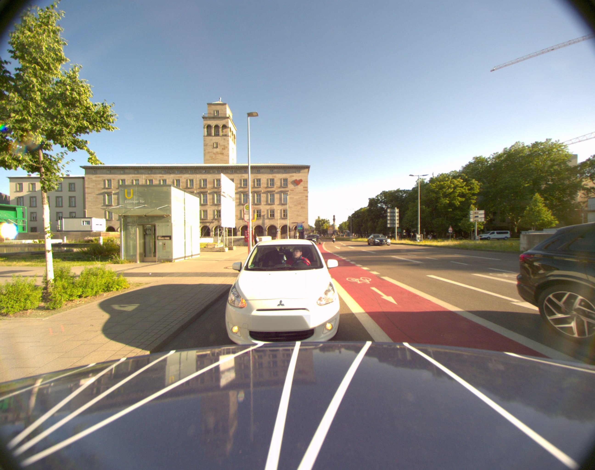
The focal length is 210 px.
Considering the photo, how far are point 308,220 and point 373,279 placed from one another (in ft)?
161

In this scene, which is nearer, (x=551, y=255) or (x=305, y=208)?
(x=551, y=255)

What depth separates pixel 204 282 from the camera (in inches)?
280

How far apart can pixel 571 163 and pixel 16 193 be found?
158291mm

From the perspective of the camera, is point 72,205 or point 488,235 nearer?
point 488,235

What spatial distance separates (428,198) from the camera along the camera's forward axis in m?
52.9

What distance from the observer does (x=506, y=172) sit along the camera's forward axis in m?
57.7

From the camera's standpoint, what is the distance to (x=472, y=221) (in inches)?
1448

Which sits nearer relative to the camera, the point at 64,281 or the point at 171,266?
the point at 64,281

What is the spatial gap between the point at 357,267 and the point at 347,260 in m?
2.54

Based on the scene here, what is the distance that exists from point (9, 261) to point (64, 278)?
443 inches

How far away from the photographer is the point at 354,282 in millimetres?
7231

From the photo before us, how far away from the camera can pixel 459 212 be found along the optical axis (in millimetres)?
50080

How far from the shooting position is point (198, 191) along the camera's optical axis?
55479 mm

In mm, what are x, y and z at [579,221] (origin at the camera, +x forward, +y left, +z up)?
(52182, -70223, 3945)

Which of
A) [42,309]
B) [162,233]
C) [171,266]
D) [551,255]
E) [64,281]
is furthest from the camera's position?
[162,233]

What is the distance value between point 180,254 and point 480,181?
68.8m

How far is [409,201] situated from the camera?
2842 inches

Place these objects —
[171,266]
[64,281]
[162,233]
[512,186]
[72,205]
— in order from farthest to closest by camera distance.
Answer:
[72,205] > [512,186] > [162,233] > [171,266] > [64,281]

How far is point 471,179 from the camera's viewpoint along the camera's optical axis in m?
53.0

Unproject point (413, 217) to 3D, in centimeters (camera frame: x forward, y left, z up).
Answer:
(5485, -3008, 522)

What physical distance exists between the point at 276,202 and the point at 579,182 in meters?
82.8

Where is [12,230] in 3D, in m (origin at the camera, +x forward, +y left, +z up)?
(44.50, 60.96, 1.49)
